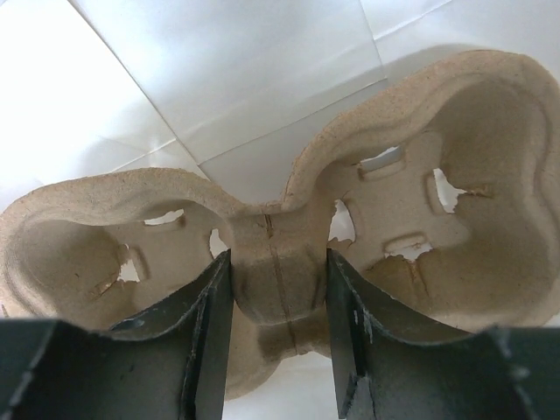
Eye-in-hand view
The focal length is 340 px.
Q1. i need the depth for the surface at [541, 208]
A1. 11.8 centimeters, roughly.

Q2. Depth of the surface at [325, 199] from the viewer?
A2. 13.8 centimeters.

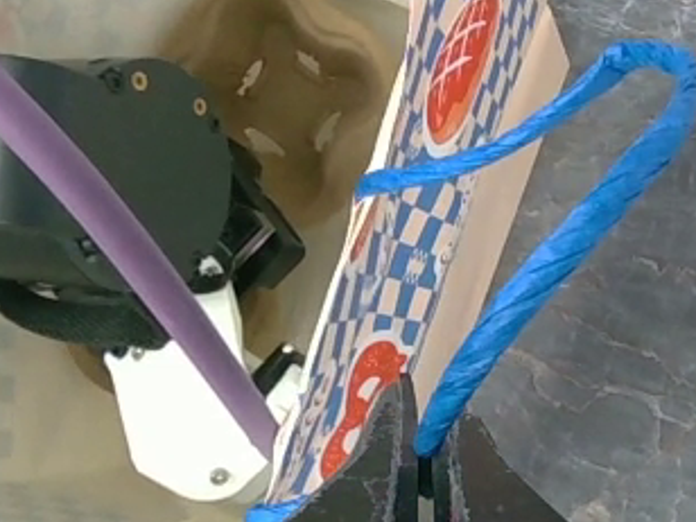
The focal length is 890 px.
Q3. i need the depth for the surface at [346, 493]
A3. 9.9 centimeters, roughly.

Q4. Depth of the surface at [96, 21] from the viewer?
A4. 38.6 centimeters.

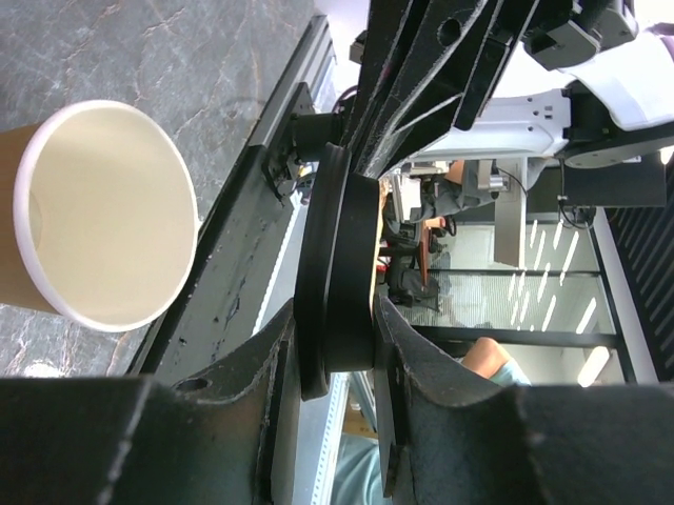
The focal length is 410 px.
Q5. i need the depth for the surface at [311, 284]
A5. 12.5 centimeters, roughly.

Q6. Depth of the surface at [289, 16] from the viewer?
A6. 55.9 centimeters.

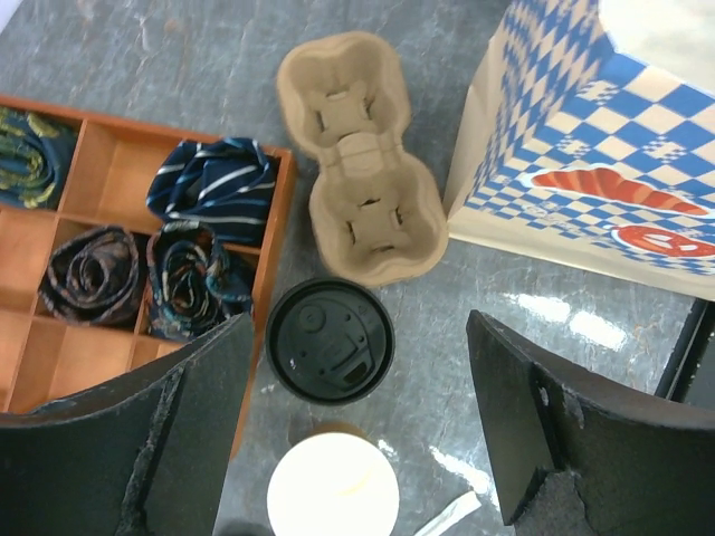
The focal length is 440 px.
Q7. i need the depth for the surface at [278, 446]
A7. 38.4 centimeters, roughly.

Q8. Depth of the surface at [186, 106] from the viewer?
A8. 41.1 centimeters.

